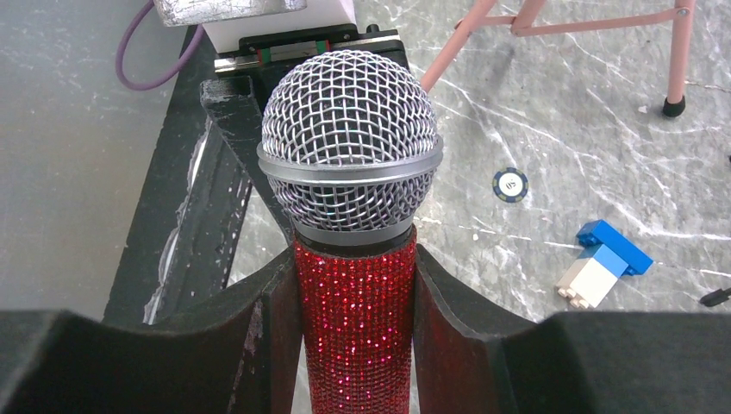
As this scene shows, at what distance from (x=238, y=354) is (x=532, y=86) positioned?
467mm

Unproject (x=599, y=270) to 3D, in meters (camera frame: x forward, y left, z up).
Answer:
(0.371, -0.227, -0.065)

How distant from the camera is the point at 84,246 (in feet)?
1.330

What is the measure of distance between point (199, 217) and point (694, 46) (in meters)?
0.628

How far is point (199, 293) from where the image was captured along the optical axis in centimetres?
39.6

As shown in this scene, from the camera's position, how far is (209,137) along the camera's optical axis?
0.430m

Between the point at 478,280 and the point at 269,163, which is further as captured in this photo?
the point at 478,280

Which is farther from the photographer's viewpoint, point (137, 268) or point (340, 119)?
point (137, 268)

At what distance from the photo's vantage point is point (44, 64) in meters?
0.451

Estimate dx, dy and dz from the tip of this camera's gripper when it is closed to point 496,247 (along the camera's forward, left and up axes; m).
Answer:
(0.259, -0.141, -0.027)

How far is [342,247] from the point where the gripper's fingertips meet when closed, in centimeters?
4.7

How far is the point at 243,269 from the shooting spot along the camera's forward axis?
404mm

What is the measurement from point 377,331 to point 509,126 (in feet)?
1.254

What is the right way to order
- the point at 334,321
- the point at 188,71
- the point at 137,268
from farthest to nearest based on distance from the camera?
the point at 188,71 → the point at 137,268 → the point at 334,321

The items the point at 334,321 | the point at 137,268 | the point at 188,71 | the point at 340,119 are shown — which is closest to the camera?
the point at 340,119

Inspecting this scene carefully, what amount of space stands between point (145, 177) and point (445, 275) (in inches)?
16.65

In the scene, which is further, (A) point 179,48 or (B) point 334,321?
(A) point 179,48

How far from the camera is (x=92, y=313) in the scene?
390 mm

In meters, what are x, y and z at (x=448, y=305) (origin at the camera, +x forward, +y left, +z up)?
(0.085, -0.017, -0.023)

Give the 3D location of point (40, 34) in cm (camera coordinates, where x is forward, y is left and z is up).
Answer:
(45.9, 41.1, 21.1)

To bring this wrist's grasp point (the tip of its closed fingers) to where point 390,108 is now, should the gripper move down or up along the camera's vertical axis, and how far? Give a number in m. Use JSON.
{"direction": "up", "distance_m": 0.042}

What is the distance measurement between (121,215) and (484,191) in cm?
40.6

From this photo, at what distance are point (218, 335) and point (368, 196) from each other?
0.044m

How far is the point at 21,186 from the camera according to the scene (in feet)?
1.377

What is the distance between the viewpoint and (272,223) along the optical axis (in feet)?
1.357

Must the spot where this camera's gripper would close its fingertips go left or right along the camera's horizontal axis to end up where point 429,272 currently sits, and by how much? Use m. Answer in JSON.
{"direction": "right", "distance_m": 0.023}

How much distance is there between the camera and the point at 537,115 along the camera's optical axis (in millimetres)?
440
